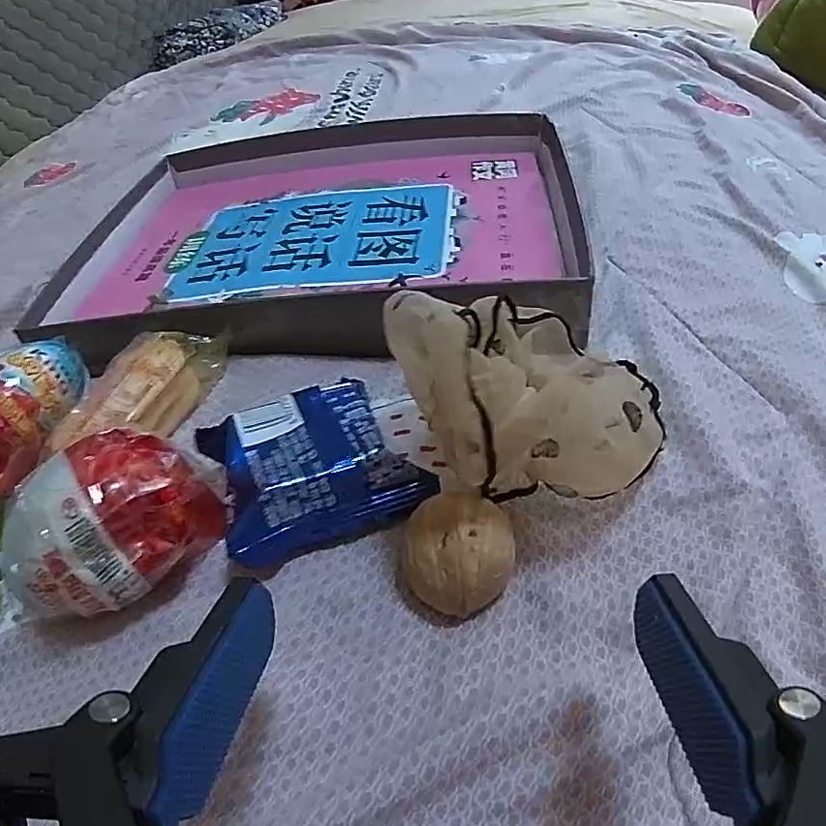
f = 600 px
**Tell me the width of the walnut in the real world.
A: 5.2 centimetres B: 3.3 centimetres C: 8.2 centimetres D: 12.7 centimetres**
B

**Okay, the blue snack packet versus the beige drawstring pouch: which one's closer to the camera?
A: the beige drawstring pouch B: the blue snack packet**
A

